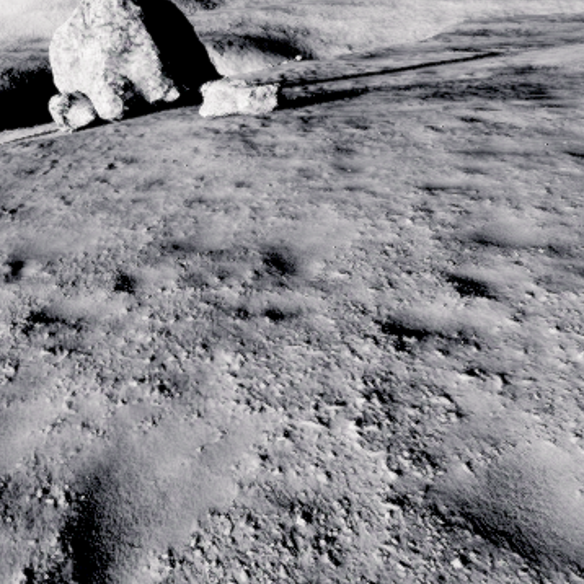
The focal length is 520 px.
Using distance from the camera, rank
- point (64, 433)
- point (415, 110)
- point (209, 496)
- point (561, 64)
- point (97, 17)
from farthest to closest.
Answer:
point (97, 17), point (561, 64), point (415, 110), point (64, 433), point (209, 496)

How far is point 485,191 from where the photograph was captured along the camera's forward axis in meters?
7.83

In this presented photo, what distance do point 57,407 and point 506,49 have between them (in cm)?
5222

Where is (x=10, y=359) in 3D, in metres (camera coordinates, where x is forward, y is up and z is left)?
(5.38, -0.71, 2.84)

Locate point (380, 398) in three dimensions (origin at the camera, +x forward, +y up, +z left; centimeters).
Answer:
(404, -86, -71)

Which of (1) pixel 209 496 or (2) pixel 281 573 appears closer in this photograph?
(2) pixel 281 573

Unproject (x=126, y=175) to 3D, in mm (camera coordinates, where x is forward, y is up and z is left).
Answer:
(12399, 2570, 3720)

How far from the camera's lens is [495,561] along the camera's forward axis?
8.87ft

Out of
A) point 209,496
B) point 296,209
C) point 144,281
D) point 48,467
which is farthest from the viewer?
point 296,209

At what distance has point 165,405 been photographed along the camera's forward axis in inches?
172

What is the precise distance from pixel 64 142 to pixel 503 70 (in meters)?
15.9

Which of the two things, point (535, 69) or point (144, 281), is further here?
point (535, 69)

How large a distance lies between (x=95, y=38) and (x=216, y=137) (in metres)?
14.3

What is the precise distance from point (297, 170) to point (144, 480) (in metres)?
7.89

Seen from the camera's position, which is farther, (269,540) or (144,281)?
(144,281)

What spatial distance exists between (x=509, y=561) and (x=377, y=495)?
86 cm

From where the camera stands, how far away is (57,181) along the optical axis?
12.8 m

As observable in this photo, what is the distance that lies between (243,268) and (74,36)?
78.7ft

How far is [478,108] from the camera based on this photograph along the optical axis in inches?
532

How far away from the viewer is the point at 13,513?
3548 millimetres

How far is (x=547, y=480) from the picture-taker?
313 cm

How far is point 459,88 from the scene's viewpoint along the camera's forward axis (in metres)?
17.4

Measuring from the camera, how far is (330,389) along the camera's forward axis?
167 inches
